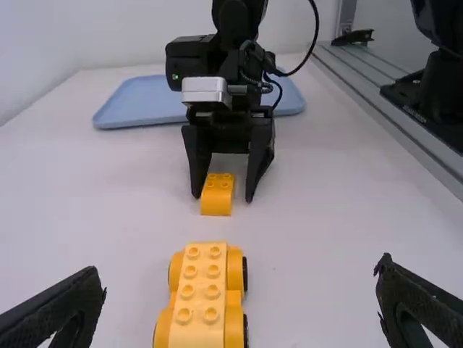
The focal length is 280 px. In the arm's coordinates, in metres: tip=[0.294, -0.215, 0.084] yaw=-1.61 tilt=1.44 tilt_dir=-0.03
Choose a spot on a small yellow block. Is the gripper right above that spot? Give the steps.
Small yellow block: at (218, 190)
Spot straight below the gripper: below the image
Error right in the image ≈ -0.031 m
Error up in the image ≈ 0.180 m
Image right, in the arm's axes = (cos(yaw), sin(yaw)) = (cos(-1.61), sin(-1.61)) = (-0.039, -0.999)
Image up, in the arm's axes = (-sin(yaw), cos(yaw)) = (0.999, -0.039)
Move = error right · image right + error up · image up = -0.031 · (-0.039, -0.999) + 0.180 · (0.999, -0.039) = (0.181, 0.024) m
Target = tip + move = (0.294, -0.215) + (0.181, 0.024) = (0.475, -0.191) m
Length of the move = √(0.181² + 0.024²) = 0.183 m
Lined up (within 0.02 m)? 0.183 ≥ 0.02, so no
